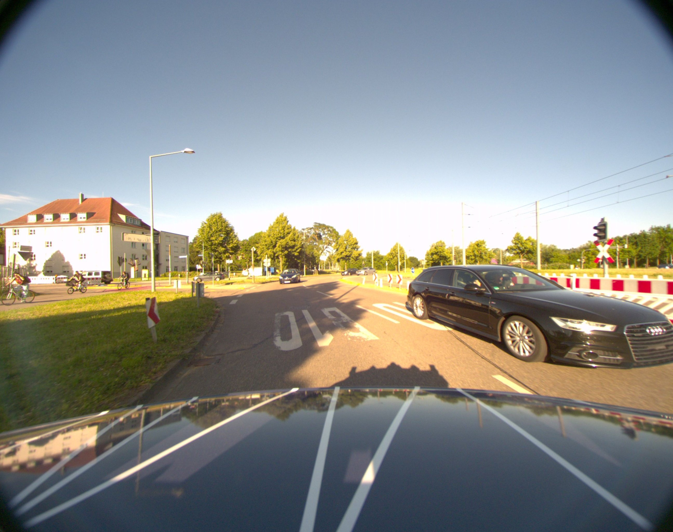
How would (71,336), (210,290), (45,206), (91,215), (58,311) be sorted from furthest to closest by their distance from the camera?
(45,206)
(91,215)
(210,290)
(58,311)
(71,336)

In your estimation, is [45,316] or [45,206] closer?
[45,316]

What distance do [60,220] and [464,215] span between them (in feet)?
252

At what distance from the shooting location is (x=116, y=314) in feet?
28.6

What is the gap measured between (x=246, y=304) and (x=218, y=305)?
4.16 ft

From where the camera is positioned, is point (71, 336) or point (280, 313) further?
point (280, 313)

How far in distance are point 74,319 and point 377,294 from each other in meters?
12.0

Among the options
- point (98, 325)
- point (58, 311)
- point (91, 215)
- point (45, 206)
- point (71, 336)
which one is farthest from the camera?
point (45, 206)

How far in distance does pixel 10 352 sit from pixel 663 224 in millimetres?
131718

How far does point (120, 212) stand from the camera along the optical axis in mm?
53201

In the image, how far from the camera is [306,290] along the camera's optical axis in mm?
16454

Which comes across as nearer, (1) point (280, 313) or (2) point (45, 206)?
(1) point (280, 313)

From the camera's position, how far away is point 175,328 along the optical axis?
6.07 m

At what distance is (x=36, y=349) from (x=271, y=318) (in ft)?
16.4

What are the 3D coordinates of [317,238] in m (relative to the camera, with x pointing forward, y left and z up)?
(67.21, 5.77, 8.46)

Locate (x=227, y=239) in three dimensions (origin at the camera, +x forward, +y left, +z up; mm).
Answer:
(43770, 20516, 5482)

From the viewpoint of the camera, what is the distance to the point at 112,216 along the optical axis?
50213mm

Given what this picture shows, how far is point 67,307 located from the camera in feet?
35.0

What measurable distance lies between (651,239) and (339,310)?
104 m

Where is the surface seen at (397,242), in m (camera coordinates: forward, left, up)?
(77.05, -19.51, 8.47)

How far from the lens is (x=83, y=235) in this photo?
49406mm

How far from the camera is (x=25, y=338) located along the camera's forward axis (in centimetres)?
590

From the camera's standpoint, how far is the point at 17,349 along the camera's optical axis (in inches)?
198
